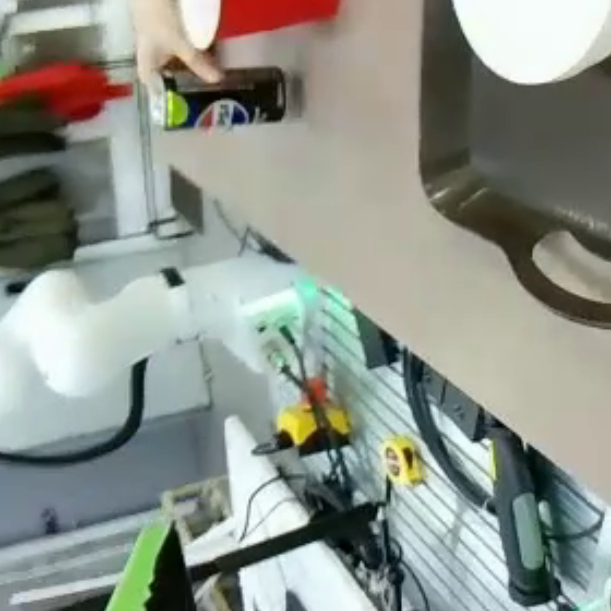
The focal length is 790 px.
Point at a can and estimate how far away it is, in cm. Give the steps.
Position in the image: (249, 97)
Edges: (151, 103), (289, 95)
Apparent size = sqrt((289 - 151)^2 + (103 - 95)^2) = 138 px
True size: about 12.0 cm
Depth = focal length * true size / apparent size = 790 * 12.0 / 138 = 68.7 cm
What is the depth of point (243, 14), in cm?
54.3
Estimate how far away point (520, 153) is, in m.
0.44
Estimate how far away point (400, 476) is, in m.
0.97
